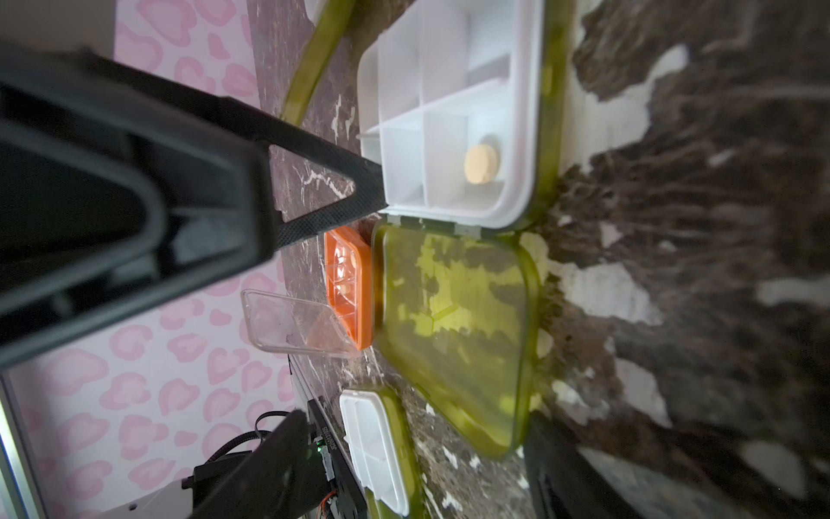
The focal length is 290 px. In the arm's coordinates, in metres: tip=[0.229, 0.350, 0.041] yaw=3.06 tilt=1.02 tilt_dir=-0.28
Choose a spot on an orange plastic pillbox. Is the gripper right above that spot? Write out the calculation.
Orange plastic pillbox: pixel (347, 249)
Going straight down, the gripper lands at: (487, 387)
Error right in the image ≈ -0.105 m
Error up in the image ≈ 0.030 m
Image right, in the arm's axes = (cos(yaw), sin(yaw)) = (cos(3.06), sin(3.06)) = (-0.997, 0.082)
Image up, in the arm's axes = (-sin(yaw), cos(yaw)) = (-0.082, -0.997)
Move = error right × image right + error up × image up = -0.105 × (-0.997, 0.082) + 0.030 × (-0.082, -0.997) = (0.102, -0.039) m
New position = tip + move = (0.229, 0.350) + (0.102, -0.039) = (0.331, 0.311) m
Distance to move = √(0.102² + (-0.039)²) = 0.109 m
Lined up (within 0.02 m)? 0.109 ≥ 0.02, so no
